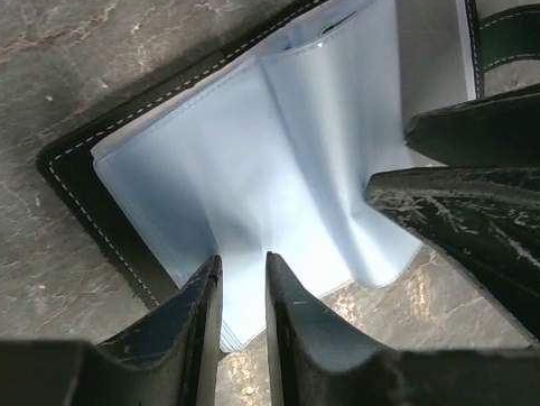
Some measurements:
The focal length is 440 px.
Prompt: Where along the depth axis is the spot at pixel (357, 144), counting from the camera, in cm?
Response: Approx. 15.4cm.

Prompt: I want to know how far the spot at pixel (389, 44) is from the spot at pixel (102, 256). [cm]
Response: Approx. 11.5cm.

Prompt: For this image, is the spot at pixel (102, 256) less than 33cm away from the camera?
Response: Yes.

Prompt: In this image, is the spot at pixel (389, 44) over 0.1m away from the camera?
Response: Yes.

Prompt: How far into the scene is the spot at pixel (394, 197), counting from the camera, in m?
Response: Approx. 0.136m.

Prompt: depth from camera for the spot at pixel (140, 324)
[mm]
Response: Approx. 86mm.

